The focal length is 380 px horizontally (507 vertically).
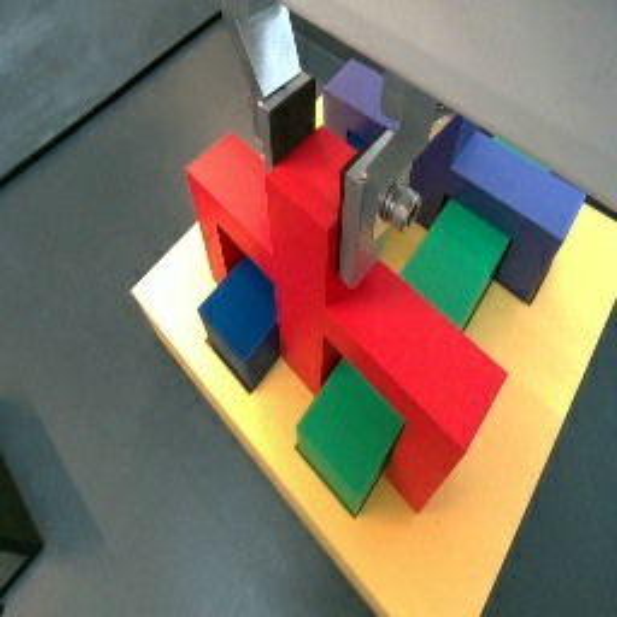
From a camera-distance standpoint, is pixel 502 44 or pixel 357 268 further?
pixel 357 268

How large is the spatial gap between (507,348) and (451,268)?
0.160ft

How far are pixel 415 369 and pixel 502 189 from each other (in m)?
0.107

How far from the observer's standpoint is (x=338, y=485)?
169mm

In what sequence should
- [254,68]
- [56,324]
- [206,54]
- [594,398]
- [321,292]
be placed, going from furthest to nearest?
[206,54] > [56,324] > [594,398] > [321,292] > [254,68]

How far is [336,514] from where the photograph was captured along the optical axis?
0.591ft

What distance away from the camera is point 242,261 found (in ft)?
0.690

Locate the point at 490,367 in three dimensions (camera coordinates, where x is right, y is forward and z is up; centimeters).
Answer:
(7.2, 14.2, -1.7)

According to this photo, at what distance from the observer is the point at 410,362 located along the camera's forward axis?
0.471 ft

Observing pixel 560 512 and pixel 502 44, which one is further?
pixel 560 512

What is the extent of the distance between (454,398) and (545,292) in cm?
12.6

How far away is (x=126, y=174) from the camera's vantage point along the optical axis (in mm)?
365

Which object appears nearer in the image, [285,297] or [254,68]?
[254,68]

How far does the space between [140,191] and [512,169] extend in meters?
0.308

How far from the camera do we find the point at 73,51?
0.392 metres

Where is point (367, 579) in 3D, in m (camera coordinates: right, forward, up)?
(0.030, 0.168, -0.092)

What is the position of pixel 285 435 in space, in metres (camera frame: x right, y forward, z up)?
(-0.008, 0.197, -0.050)

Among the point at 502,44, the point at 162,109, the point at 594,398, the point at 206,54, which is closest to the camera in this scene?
the point at 502,44

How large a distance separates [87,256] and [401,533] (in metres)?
0.301

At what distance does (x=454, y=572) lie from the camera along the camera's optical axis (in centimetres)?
16.7

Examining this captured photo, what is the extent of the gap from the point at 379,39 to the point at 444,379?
0.317ft

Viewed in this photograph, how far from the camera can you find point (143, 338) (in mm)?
290

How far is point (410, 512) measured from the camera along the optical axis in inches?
7.03
